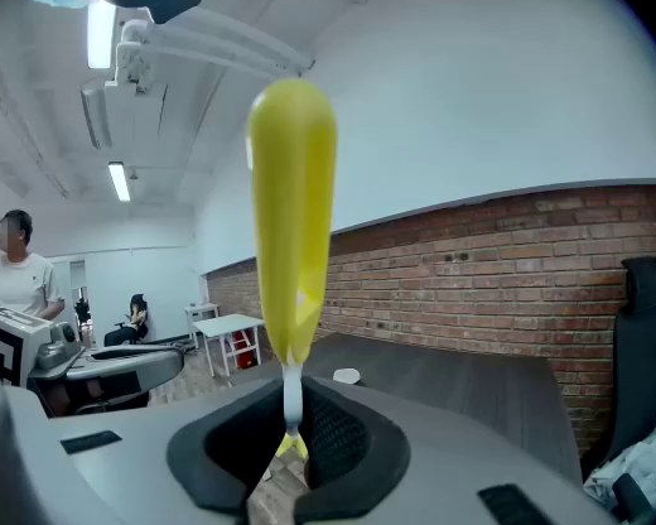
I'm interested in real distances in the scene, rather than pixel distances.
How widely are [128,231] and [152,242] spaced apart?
1.748 ft

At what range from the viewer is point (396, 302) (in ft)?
3.343

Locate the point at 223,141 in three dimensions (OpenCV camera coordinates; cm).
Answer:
(-133.3, -167.0, 213.1)

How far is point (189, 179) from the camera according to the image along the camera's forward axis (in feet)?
8.770

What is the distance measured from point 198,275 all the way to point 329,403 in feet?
13.780

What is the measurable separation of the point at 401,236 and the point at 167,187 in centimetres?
384.1

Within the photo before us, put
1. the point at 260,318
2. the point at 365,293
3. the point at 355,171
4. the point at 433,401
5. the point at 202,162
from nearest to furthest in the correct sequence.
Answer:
the point at 433,401 → the point at 355,171 → the point at 365,293 → the point at 260,318 → the point at 202,162

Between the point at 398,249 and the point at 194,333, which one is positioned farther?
the point at 194,333

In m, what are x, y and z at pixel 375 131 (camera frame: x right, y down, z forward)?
(0.259, -0.677, 0.904)

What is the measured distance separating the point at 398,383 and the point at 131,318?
3.841 meters

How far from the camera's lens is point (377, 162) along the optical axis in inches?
36.02

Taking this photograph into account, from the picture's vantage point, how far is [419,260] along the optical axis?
3.091 ft

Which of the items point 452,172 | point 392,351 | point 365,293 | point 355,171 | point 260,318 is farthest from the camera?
point 260,318

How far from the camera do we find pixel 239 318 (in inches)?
74.22

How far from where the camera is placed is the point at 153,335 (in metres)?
2.448

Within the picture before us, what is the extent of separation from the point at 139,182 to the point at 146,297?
207.0 centimetres

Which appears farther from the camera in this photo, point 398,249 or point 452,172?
point 398,249

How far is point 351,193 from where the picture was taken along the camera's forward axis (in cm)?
103.0

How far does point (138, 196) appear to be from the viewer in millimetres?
2481

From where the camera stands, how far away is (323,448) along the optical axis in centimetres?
6.7

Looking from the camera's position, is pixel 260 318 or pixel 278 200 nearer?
pixel 278 200

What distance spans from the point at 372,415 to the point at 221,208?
2.840m

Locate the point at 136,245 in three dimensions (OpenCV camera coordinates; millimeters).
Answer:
(-3532, -425, 2526)
